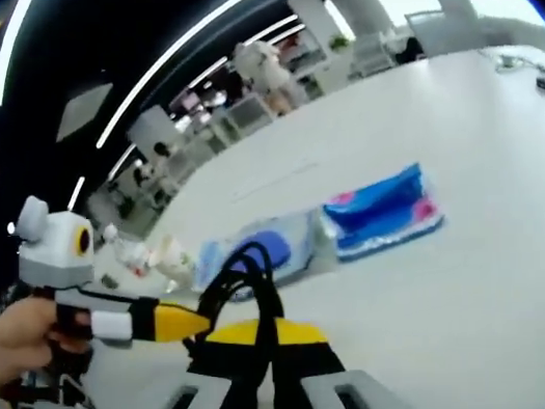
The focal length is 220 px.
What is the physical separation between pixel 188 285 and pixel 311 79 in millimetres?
3086

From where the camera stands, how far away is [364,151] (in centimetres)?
37.1

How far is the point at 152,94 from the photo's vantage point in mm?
4013

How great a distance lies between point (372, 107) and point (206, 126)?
11.353 ft

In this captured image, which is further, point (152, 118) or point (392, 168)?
point (152, 118)

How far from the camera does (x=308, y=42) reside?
387.5 cm

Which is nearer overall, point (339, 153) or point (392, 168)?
point (392, 168)

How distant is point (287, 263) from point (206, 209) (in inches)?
16.05

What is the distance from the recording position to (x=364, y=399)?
43mm

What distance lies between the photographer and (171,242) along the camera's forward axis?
0.348m

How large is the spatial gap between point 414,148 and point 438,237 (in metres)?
0.180

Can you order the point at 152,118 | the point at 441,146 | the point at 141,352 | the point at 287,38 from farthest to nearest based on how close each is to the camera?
the point at 152,118 → the point at 287,38 → the point at 141,352 → the point at 441,146

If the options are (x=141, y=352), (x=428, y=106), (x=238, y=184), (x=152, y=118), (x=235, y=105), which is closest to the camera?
(x=141, y=352)

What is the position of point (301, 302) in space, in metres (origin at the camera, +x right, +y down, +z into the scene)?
(0.032, 0.104, 0.218)

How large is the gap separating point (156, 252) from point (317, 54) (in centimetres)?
514.0

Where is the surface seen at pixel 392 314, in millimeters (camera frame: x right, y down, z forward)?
(106, 92, 153)

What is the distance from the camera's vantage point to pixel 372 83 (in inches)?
26.78

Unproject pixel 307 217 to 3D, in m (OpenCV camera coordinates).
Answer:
(0.050, 0.018, 0.307)

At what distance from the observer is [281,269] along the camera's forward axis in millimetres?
259

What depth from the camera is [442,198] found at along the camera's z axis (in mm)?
202

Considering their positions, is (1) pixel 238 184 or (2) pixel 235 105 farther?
(2) pixel 235 105

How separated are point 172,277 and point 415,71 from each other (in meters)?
0.973

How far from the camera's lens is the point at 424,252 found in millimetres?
176
